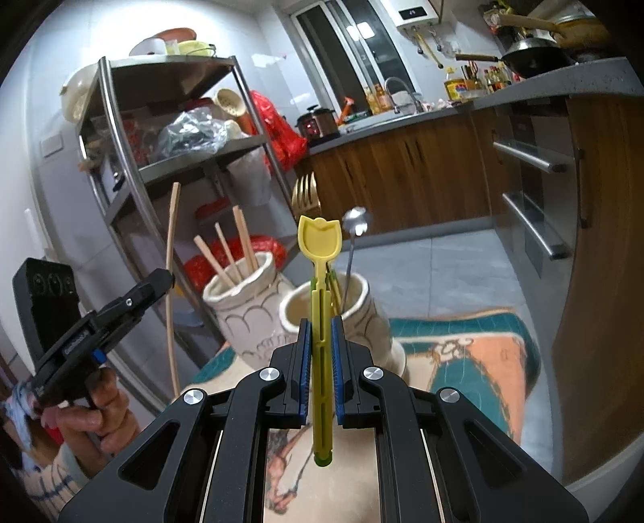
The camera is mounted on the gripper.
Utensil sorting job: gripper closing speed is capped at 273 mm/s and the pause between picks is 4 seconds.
Estimate depth: the gold fork seen at (307, 195).
=> about 0.236 m
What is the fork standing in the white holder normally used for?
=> It is normally used for picking up and eating food.
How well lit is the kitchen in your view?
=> The kitchen is well lit, with its objects and surfaces clearly visible.
Find the depth of pixel (269, 195).
=> about 1.230 m
What's the as-the-crow-flies distance from the patterned cloth seen at (475, 362) to the thin silver utensil seen at (356, 223)?
=> about 0.187 m
What margin of depth does the patterned cloth seen at (475, 362) have over the yellow plastic spoon seen at (320, 282)?
=> about 0.075 m
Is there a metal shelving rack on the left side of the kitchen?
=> Yes, there is.
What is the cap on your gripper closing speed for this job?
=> 273 mm/s
